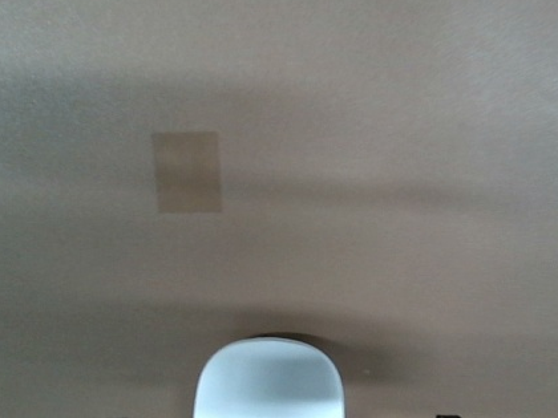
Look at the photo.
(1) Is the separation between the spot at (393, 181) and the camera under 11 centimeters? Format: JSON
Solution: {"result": false}
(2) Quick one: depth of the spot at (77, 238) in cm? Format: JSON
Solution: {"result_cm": 20.2}
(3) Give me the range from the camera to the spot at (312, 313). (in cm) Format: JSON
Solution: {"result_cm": 20.4}
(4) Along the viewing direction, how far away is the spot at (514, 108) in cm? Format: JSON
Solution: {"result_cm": 18.3}
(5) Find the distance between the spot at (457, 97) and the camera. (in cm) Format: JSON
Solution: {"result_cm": 18.4}
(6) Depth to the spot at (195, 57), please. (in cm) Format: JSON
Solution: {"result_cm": 18.6}
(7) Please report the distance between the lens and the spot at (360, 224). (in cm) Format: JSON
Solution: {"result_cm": 19.5}
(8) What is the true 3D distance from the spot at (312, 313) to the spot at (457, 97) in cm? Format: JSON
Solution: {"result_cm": 9.9}
